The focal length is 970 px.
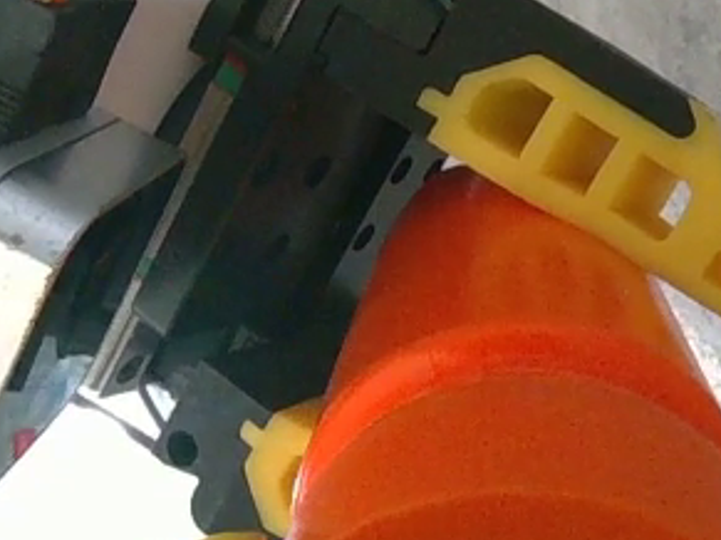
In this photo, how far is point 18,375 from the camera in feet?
0.344

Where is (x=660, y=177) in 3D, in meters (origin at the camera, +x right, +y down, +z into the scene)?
(0.045, -0.014, 0.140)

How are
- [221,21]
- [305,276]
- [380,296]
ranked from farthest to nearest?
1. [305,276]
2. [221,21]
3. [380,296]

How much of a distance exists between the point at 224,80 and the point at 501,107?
1.73 inches

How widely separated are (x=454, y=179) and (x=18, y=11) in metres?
0.082

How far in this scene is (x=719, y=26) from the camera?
342 millimetres

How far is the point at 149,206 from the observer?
123mm

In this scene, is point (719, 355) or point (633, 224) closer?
point (633, 224)

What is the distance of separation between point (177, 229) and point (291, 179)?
0.065 ft

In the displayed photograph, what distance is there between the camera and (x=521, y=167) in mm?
140

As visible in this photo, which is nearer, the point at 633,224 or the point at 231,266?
the point at 633,224

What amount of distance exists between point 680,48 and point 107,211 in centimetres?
30.2

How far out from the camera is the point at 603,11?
38.3 centimetres

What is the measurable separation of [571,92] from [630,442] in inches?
2.62

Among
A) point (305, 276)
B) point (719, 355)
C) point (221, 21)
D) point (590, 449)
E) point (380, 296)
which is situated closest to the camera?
point (590, 449)

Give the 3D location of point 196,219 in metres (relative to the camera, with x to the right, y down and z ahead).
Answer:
(-0.025, -0.008, 0.159)

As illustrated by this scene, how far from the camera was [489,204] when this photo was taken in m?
0.144

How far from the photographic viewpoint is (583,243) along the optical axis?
135 mm

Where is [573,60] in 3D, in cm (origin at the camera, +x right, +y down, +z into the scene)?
(3.1, -3.0, 13.5)

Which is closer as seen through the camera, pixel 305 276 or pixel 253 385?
pixel 253 385

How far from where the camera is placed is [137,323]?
0.168m

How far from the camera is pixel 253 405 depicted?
0.161m
